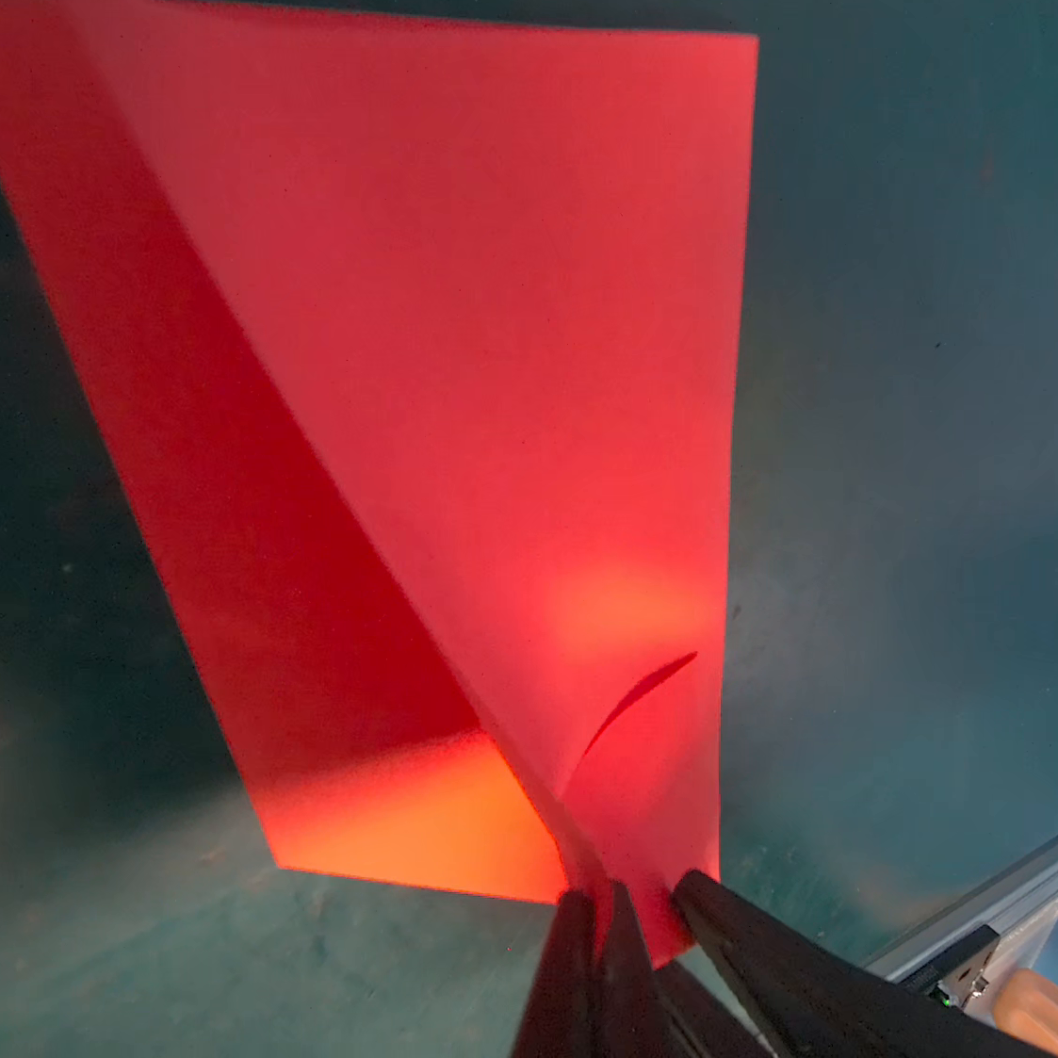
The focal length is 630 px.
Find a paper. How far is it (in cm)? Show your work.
Location: (385, 243)
Edges: (301, 868), (341, 13)
Size in pixels = sqrt((341 - 301)^2 + (868 - 13)^2) = 856 px
True size: about 11.5 cm
Depth = focal length * true size / size in pixels = 630 * 11.5 / 856 = 8.5 cm
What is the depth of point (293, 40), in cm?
6.8
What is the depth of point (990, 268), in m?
0.158
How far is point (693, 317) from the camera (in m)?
0.110
